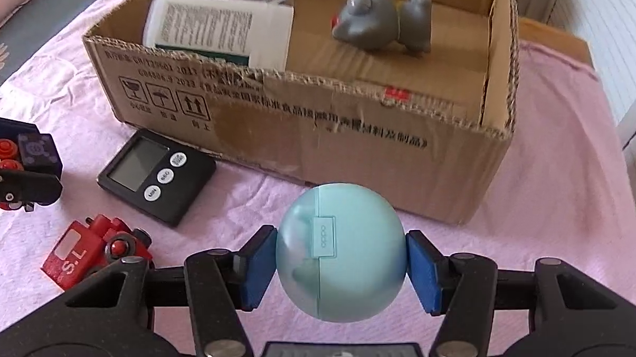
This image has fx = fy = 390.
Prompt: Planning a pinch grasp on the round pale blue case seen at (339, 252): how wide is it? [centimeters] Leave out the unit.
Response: 4.1

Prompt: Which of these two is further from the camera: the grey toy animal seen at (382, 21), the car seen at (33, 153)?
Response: grey toy animal

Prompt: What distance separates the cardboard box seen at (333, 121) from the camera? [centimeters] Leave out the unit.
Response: 18.2

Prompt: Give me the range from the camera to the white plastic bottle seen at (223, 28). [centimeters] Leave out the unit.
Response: 20.0

